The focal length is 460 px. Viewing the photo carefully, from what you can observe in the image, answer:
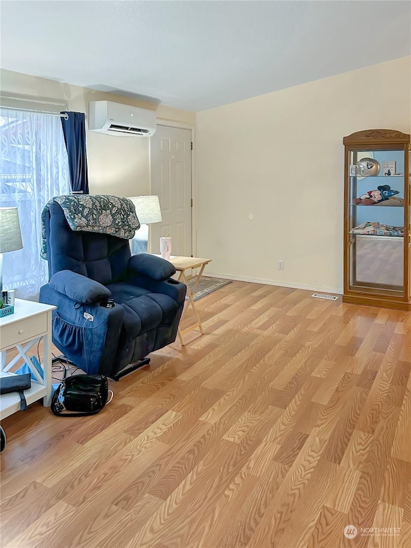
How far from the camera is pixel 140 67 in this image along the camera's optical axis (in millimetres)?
4000

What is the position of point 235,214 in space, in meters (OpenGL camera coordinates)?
(0.39, 0.78, -5.97)

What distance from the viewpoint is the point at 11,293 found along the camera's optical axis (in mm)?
2572

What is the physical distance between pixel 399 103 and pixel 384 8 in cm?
149

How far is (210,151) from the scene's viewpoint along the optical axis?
6004 mm

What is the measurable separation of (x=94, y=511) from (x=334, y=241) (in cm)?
418

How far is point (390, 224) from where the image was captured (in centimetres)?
478

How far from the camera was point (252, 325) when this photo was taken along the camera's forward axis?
423 centimetres

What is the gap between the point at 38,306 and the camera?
267 centimetres

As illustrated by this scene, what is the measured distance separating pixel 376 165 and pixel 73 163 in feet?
9.92

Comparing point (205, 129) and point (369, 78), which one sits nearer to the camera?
point (369, 78)

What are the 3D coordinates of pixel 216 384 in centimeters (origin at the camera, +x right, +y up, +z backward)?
(7, -73, -303)

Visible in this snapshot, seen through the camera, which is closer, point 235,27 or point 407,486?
point 407,486

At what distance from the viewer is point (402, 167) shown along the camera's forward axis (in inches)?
181

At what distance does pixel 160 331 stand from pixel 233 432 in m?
1.04

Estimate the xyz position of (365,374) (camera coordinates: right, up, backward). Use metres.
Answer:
(1.11, -0.70, -3.17)

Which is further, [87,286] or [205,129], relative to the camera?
[205,129]

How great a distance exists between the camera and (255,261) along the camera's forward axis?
5906 millimetres

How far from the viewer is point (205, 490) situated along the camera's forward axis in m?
2.00

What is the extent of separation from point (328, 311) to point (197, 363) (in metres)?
1.86

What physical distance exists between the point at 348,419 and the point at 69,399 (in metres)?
1.59

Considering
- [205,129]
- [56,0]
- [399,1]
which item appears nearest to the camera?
[56,0]

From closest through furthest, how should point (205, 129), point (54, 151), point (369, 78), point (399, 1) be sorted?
point (399, 1) < point (54, 151) < point (369, 78) < point (205, 129)
